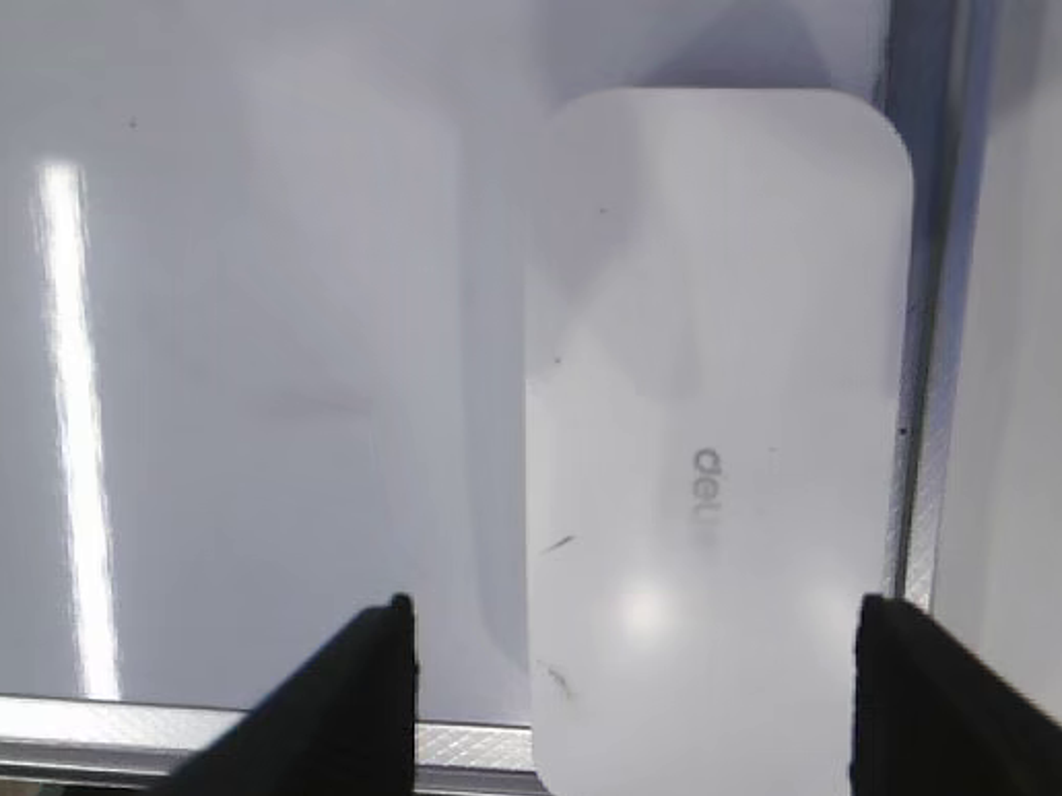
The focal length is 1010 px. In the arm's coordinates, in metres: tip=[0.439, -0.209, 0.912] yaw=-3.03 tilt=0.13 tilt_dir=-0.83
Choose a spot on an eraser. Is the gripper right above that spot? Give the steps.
Eraser: pixel (716, 456)
Spot straight below the gripper: (644, 516)
Gap right in the image ≈ 0.011 m
Gap up in the image ≈ 0.011 m
Image right, in the arm's axes = (cos(yaw), sin(yaw)) = (cos(-3.03), sin(-3.03)) = (-0.994, -0.111)
Image up, in the arm's axes = (-sin(yaw), cos(yaw)) = (0.111, -0.994)
Move = gap right * image right + gap up * image up = 0.011 * (-0.994, -0.111) + 0.011 * (0.111, -0.994) = (-0.010, -0.012) m
New position = tip + move = (0.439, -0.209) + (-0.010, -0.012) = (0.429, -0.221) m
Distance to move = sqrt((-0.010)^2 + (-0.012)^2) = 0.016 m
Lined up (within 0.02 m)? 0.016 < 0.02, so yes
